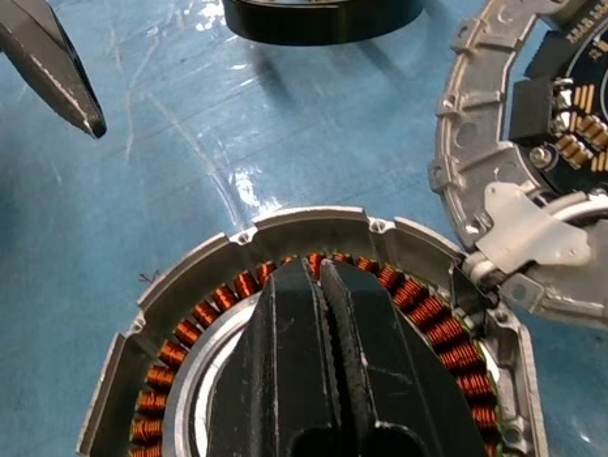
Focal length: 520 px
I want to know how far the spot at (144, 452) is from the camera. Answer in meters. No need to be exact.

0.11 metres

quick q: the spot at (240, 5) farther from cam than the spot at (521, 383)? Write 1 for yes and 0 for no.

1

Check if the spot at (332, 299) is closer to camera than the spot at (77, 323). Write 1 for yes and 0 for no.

1

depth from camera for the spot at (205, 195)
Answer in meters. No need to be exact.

0.20 metres

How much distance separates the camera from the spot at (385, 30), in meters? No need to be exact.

0.21 metres

